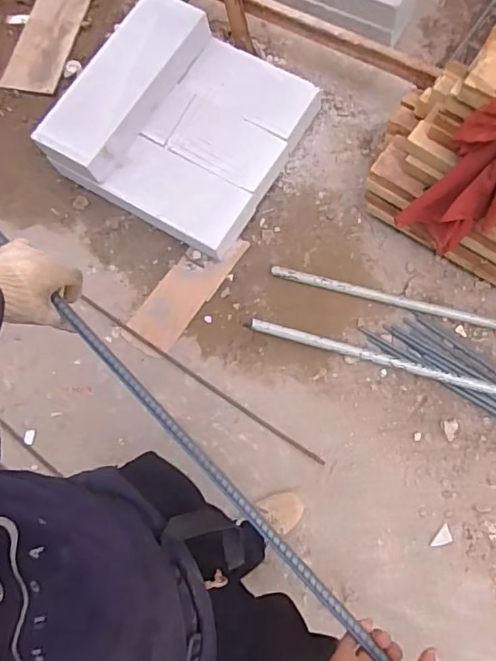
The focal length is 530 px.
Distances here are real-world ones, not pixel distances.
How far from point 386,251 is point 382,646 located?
1.211 meters

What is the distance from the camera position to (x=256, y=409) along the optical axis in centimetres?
145.4

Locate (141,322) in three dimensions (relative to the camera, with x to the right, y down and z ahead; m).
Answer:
(-0.307, -0.028, 1.603)

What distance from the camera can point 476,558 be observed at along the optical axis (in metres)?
1.267

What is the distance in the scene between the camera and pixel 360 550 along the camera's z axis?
4.115 feet

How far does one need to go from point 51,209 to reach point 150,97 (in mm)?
483

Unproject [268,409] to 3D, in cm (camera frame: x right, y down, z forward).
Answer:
(6.3, 21.4, 145.0)

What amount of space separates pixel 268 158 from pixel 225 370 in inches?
26.01

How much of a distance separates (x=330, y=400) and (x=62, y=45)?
66.79 inches

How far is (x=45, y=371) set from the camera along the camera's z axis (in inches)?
61.94

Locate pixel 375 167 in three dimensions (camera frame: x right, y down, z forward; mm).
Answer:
(346, -440, 1372)

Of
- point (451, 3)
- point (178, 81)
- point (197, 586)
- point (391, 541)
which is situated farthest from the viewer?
point (451, 3)

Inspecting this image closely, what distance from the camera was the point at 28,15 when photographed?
7.049 ft

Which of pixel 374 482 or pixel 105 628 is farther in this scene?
pixel 374 482

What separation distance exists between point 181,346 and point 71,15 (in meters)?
1.412

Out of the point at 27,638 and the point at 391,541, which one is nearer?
the point at 27,638

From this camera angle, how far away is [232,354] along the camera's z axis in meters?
1.516

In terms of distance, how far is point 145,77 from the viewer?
171.3cm

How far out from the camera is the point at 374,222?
1597mm

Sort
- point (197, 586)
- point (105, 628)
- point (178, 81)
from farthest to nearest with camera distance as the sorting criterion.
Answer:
point (178, 81) → point (197, 586) → point (105, 628)

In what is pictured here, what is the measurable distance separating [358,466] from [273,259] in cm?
66.0

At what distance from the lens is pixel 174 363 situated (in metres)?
1.532

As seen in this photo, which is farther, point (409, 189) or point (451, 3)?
point (451, 3)
